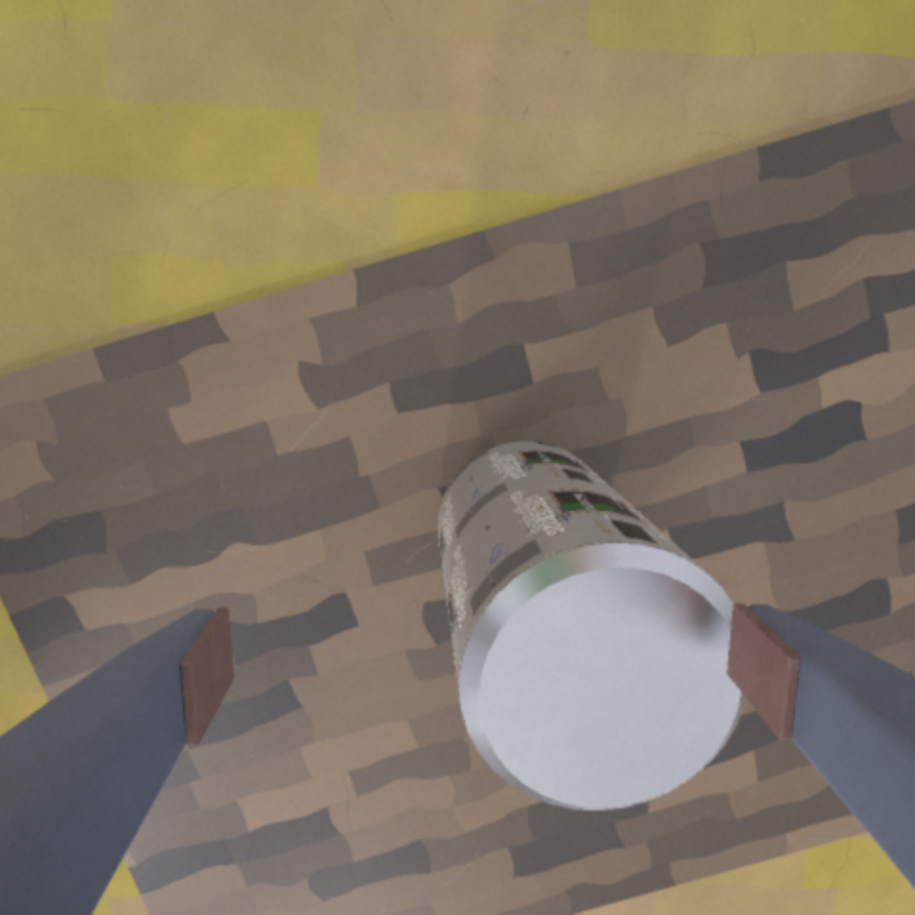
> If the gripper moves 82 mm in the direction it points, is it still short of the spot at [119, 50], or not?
yes
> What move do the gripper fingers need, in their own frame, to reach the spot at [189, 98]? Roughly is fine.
left: 92 mm, up: 136 mm, forward: 127 mm
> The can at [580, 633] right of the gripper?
yes
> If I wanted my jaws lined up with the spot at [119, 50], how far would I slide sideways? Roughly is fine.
left: 114 mm
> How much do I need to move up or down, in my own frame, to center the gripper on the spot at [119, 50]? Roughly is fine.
up: 151 mm
